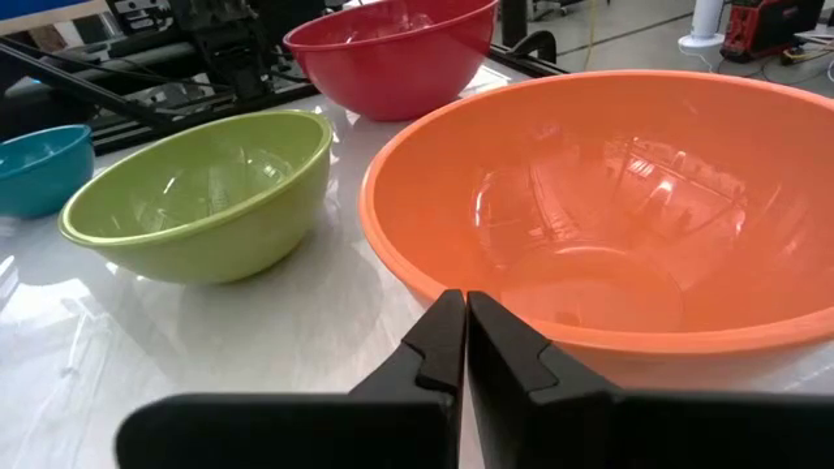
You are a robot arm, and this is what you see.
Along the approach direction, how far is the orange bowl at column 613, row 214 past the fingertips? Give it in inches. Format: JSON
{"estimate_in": 5.4}

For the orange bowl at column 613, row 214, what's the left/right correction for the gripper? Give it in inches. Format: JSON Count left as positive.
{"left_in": -4.0}

